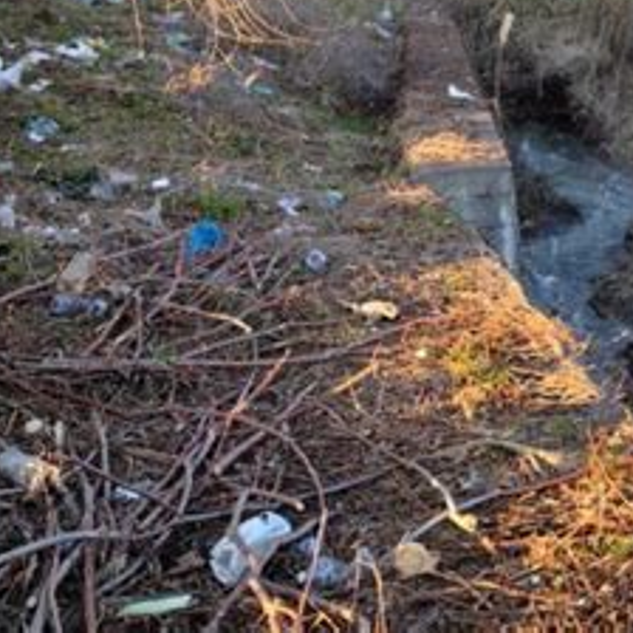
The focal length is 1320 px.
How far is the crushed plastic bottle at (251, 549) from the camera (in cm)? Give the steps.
Edge pixels: (213, 574), (285, 516)
Actual span: about 24.5 cm
Apparent span = sqrt((285 - 213)^2 + (574 - 516)^2) = 92 px
Distance from the camera = focal length * actual span / apparent span = 1320 * 24.5 / 92 = 351.5 cm
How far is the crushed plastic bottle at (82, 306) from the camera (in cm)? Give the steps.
Edge pixels: (50, 304), (109, 305)
Actual span: about 22.5 cm
Apparent span = sqrt((109 - 50)^2 + (305 - 304)^2) = 59 px
Distance from the camera = focal length * actual span / apparent span = 1320 * 22.5 / 59 = 503.4 cm
